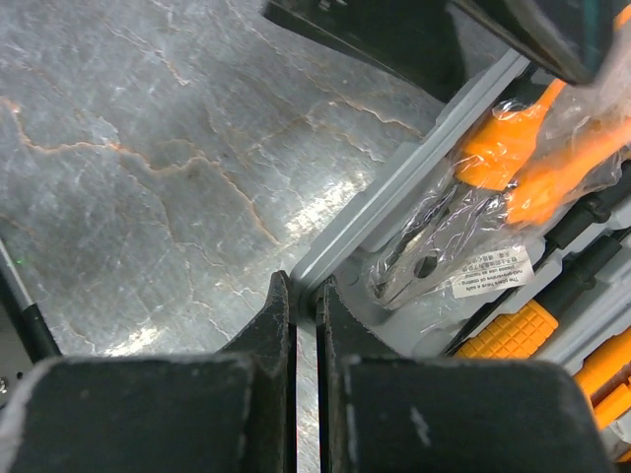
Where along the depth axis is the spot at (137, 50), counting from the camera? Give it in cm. 26.2 centimeters
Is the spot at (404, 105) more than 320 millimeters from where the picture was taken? no
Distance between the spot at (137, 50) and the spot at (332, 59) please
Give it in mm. 138 millimeters
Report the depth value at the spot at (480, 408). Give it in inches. 1.3 inches
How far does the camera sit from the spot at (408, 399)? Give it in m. 0.032 meters
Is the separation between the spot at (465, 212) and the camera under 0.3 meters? yes
